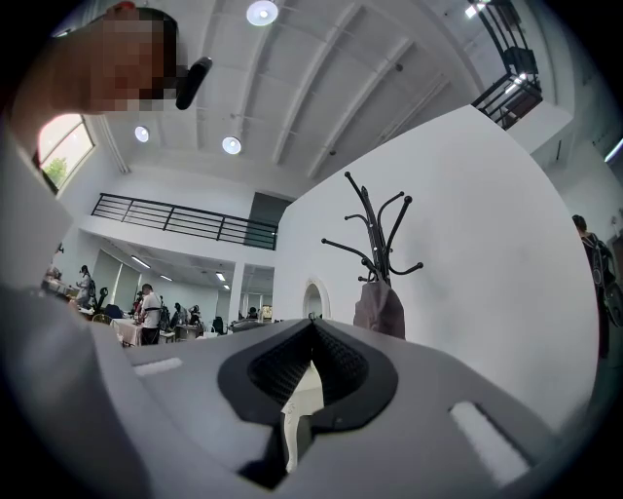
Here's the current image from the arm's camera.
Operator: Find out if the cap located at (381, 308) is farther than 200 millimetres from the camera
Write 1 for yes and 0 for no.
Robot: 1
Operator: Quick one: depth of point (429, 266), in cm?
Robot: 56.0 centimetres.
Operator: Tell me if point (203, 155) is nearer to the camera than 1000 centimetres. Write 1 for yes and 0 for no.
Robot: 1
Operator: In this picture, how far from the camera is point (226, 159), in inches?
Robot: 181.5 inches.
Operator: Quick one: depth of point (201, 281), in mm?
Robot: 5206 millimetres.
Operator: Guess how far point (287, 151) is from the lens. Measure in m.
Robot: 4.731 metres.
